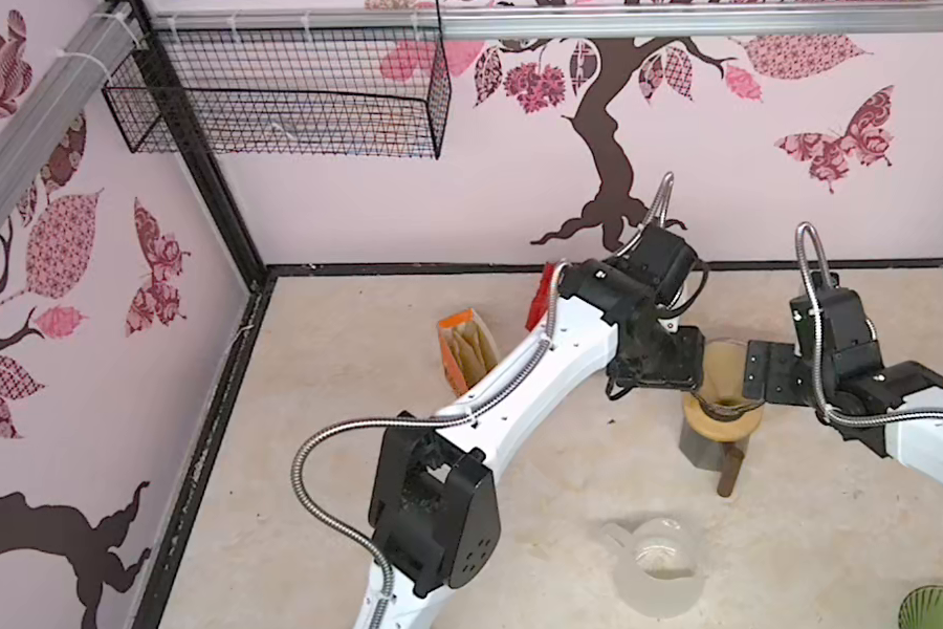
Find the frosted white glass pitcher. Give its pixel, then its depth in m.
(659, 569), 0.916 m
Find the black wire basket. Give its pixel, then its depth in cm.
(370, 63), 95.4 cm
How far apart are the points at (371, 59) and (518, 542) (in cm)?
62.9
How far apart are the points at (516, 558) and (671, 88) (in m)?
0.657
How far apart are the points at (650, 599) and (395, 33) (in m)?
0.745
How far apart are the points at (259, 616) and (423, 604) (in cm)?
38.0
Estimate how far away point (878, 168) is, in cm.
115.9
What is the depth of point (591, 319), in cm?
65.5
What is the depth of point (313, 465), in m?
0.547
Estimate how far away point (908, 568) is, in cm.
92.1
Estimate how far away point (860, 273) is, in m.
1.229
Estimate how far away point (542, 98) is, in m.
1.053
